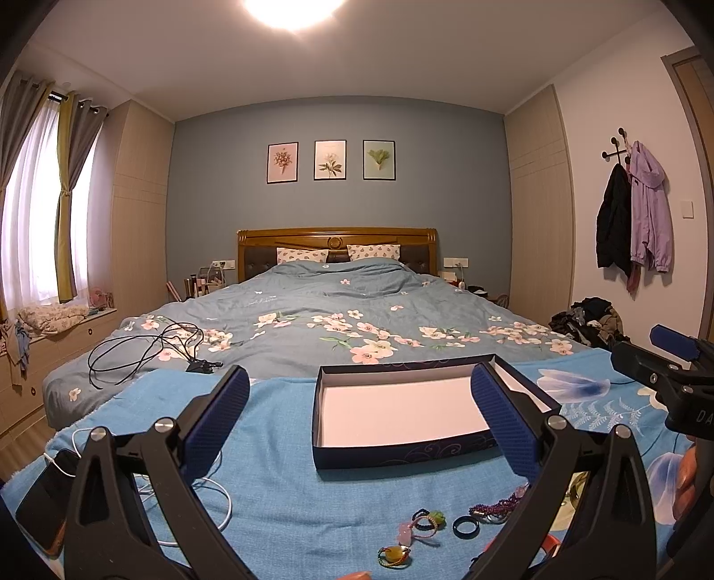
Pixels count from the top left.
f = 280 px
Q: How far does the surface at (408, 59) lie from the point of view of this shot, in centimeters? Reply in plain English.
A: Measured from the camera, the surface at (408, 59) is 159.5 centimeters away.
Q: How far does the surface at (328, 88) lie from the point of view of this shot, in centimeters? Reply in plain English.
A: Measured from the camera, the surface at (328, 88) is 208.9 centimeters away.
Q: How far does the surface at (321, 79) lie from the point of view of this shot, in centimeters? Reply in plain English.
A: Measured from the camera, the surface at (321, 79) is 191.7 centimeters away.
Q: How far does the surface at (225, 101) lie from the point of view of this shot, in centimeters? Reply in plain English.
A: Measured from the camera, the surface at (225, 101) is 204.5 centimeters away.
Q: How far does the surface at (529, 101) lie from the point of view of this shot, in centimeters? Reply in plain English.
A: Measured from the camera, the surface at (529, 101) is 176.7 centimeters away.
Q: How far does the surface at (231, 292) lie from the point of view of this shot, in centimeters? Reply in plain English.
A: Measured from the camera, the surface at (231, 292) is 148.2 centimeters away.
